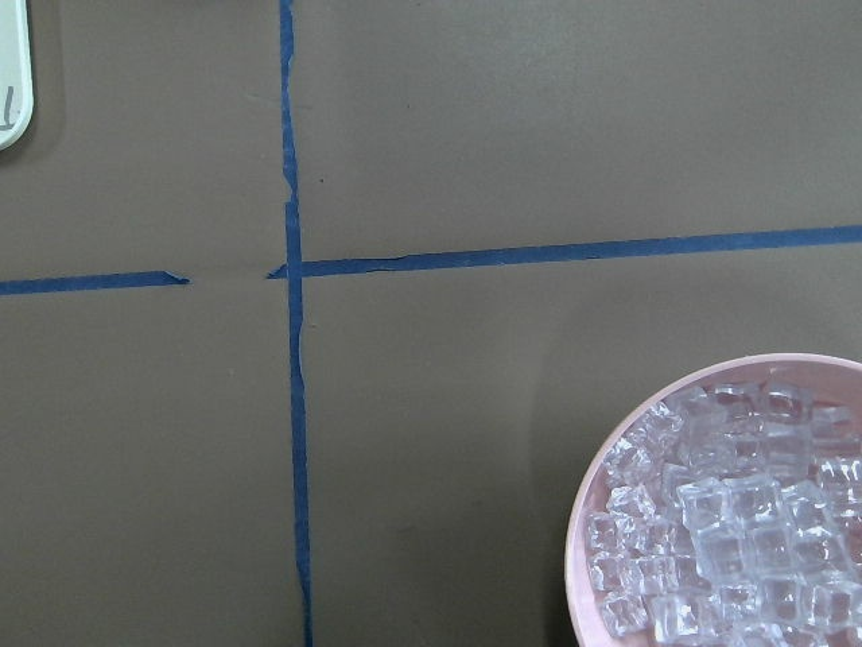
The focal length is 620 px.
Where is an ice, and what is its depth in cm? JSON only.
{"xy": [624, 613], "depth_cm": 33.1}
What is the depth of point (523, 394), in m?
0.391
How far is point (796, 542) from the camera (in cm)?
31.9
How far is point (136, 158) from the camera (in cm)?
42.9
